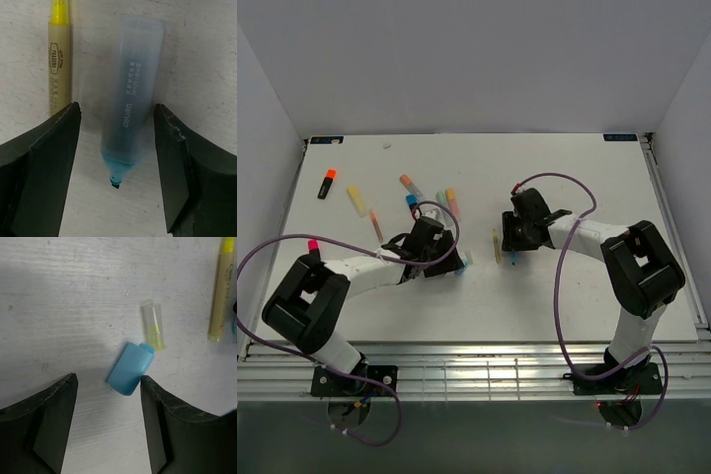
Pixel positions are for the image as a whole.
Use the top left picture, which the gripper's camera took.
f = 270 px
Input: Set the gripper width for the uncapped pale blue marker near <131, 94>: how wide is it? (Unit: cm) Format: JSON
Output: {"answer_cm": 2.2}
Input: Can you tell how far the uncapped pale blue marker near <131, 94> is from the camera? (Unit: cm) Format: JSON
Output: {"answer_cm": 13.5}
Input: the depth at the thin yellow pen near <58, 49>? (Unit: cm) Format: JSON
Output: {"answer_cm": 14.0}
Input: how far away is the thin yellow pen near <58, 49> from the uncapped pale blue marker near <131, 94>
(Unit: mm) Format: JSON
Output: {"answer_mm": 44}
